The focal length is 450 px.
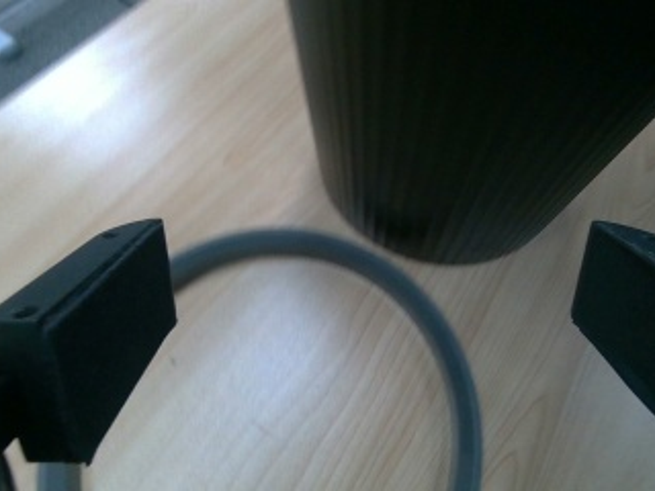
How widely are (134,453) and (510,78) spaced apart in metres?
0.29

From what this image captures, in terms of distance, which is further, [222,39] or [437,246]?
[222,39]

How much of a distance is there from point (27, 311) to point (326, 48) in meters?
0.17

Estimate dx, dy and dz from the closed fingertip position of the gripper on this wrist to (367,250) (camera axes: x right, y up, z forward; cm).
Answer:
(1.5, -0.2, 21.3)

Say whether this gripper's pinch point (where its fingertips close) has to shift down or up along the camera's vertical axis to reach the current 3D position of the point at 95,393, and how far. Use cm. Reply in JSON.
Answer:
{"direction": "down", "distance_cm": 2.1}

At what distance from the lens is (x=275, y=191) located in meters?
0.35

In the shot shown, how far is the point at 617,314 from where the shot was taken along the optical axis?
7.9 cm

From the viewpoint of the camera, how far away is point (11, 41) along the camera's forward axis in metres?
1.35

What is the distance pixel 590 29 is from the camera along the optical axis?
0.435ft

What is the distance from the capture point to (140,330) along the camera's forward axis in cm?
8.1

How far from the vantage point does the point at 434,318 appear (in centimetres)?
29.5

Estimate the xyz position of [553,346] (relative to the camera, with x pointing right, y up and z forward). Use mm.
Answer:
(151, -68, 289)

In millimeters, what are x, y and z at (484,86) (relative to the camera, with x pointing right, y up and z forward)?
(58, 59, 162)

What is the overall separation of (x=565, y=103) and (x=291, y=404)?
0.737 feet

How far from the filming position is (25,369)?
6.2 cm

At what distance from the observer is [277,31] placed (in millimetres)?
439

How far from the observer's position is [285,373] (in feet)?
0.95

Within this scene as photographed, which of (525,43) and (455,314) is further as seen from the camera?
(455,314)

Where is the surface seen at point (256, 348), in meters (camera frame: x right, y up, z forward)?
(-0.047, -0.069, 0.298)

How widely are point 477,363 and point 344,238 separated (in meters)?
0.13

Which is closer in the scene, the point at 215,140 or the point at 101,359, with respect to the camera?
the point at 101,359

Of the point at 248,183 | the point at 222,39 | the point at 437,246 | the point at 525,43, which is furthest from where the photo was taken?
the point at 222,39

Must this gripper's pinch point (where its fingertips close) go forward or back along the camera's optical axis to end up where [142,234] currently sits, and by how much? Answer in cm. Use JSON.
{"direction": "back", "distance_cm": 2.7}

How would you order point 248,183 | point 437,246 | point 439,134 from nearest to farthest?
point 439,134 → point 437,246 → point 248,183

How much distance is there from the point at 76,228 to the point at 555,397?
363mm

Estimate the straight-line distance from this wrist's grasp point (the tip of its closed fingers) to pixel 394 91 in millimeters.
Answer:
100

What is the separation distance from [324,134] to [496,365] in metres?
0.18
